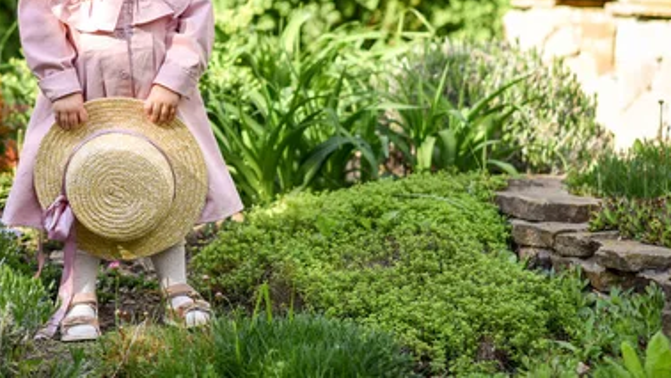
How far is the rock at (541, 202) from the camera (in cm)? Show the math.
Endpoints: (495, 197), (599, 200)
Physical span: about 33.4 cm
Apparent span = sqrt((599 - 495)^2 + (200 - 197)^2) = 104 px
Focal length: about 1400 px
Depth = focal length * physical span / apparent span = 1400 * 33.4 / 104 = 449.6 cm
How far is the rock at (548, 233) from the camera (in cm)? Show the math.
Endpoints: (511, 226), (587, 229)
Physical span: about 23.6 cm
Apparent span = sqrt((587 - 511)^2 + (229 - 226)^2) = 76 px
Depth = focal length * physical span / apparent span = 1400 * 23.6 / 76 = 434.7 cm
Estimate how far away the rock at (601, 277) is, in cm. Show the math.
Endpoints: (581, 261), (627, 285)
Physical span: about 15.1 cm
Apparent span = sqrt((627 - 581)^2 + (285 - 261)^2) = 52 px
Depth = focal length * physical span / apparent span = 1400 * 15.1 / 52 = 406.5 cm
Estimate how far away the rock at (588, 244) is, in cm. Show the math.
Endpoints: (555, 236), (616, 237)
Physical span: about 18.5 cm
Apparent span = sqrt((616 - 555)^2 + (237 - 236)^2) = 61 px
Depth = focal length * physical span / apparent span = 1400 * 18.5 / 61 = 424.6 cm
